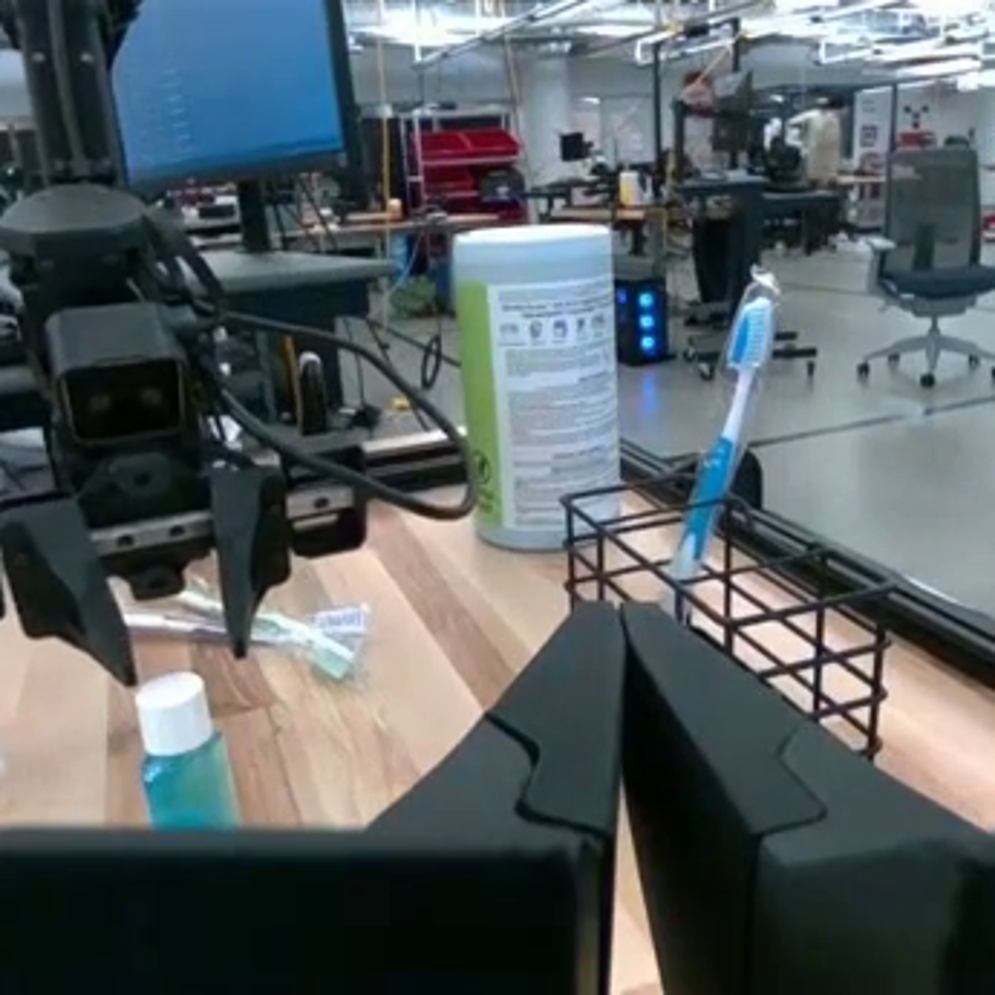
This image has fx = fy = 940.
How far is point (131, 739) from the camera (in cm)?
44.7
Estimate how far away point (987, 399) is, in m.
4.00
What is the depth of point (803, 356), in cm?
480.9
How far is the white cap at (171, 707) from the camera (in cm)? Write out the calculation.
Real size ≈ 2.5 cm
Edge pixels: (165, 675), (181, 751)
Size in pixels = sqrt((181 - 165)^2 + (751 - 675)^2) = 78 px
Distance = focal length * real size / size in pixels = 940 * 2.5 / 78 = 30.1 cm
